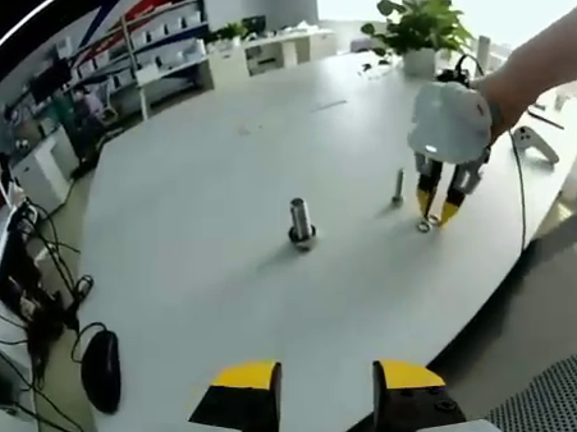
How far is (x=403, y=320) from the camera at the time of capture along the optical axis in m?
0.248

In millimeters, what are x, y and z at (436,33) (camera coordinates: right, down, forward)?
(490, -670, 695)

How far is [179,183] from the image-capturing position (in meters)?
0.523

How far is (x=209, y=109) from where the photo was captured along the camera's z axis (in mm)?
854

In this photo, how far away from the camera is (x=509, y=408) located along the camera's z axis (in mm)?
144

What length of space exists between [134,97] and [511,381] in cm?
546.5

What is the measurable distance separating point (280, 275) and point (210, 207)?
0.194 meters

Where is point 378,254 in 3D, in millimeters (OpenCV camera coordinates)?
(109, 47, 315)

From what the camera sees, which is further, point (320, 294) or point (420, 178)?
point (420, 178)

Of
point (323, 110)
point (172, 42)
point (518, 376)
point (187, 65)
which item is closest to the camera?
point (518, 376)

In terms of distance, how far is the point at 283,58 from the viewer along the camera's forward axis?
330.3cm

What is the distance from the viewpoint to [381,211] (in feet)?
1.208

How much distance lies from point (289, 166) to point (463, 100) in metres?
0.347

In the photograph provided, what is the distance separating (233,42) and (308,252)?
11.341 feet

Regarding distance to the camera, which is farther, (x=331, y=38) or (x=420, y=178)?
(x=331, y=38)

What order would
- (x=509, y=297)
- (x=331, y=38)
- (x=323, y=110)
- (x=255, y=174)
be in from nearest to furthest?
1. (x=509, y=297)
2. (x=255, y=174)
3. (x=323, y=110)
4. (x=331, y=38)

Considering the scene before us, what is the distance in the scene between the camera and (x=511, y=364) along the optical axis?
0.580 feet

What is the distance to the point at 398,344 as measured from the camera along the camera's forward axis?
0.231 meters

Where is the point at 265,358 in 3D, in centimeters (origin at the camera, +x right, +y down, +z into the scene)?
(-2.7, 14.3, 24.8)

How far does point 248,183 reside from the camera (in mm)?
473

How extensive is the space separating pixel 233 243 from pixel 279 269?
0.276 feet

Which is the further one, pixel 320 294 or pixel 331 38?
pixel 331 38

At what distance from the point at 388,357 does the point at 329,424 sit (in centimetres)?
8.8
